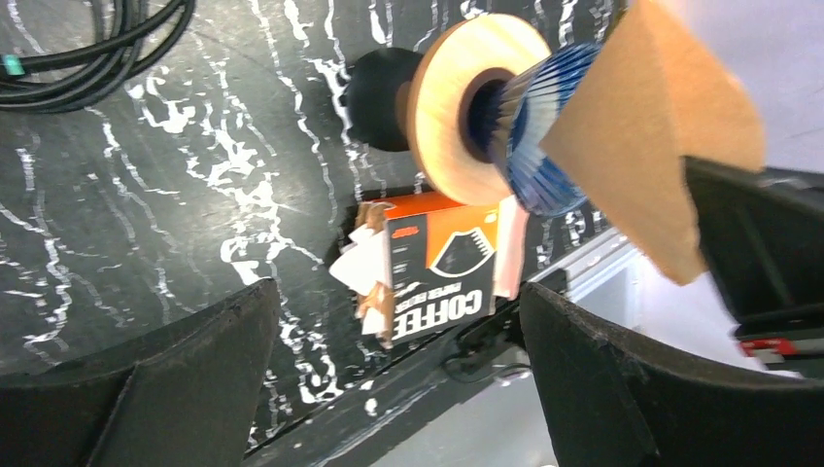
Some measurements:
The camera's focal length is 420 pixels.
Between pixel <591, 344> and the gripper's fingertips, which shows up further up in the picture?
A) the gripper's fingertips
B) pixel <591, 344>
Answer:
A
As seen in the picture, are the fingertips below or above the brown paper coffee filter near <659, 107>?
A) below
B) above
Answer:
A
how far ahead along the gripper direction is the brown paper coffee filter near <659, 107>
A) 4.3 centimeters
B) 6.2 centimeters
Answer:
B
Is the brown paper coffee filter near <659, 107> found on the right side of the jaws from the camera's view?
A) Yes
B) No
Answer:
A
